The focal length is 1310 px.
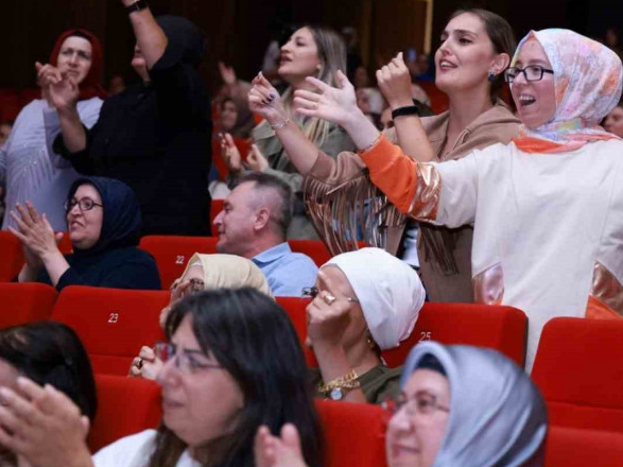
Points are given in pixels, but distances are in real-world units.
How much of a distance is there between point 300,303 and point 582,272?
62cm

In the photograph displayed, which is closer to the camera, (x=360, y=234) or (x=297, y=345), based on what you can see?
(x=297, y=345)

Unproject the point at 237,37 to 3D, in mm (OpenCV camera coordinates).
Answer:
(-696, -1838, 12355)

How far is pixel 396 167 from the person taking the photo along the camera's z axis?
280cm

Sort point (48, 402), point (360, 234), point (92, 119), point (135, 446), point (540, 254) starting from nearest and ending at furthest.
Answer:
point (48, 402) → point (135, 446) → point (540, 254) → point (360, 234) → point (92, 119)

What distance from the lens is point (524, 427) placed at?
169 cm

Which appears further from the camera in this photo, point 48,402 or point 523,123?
point 523,123

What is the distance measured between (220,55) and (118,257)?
807 cm

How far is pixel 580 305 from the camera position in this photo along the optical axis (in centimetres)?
278

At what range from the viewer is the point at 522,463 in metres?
1.68

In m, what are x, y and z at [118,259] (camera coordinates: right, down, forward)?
(-0.57, 0.08, 3.93)

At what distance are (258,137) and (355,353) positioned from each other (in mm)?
2110

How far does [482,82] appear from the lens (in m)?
3.30

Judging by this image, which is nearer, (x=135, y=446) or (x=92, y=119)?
(x=135, y=446)

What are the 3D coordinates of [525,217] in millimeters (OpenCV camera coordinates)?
(466, -36, 2836)

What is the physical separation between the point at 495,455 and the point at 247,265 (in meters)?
1.48

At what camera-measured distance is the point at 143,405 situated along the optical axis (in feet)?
7.99

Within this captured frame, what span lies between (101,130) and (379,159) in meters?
1.81

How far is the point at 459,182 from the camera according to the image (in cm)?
291

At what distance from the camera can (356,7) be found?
13337 millimetres

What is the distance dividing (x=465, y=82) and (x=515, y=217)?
55 centimetres

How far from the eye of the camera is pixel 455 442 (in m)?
1.67

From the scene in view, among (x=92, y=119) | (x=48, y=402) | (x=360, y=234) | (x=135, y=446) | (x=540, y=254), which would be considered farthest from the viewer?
(x=92, y=119)
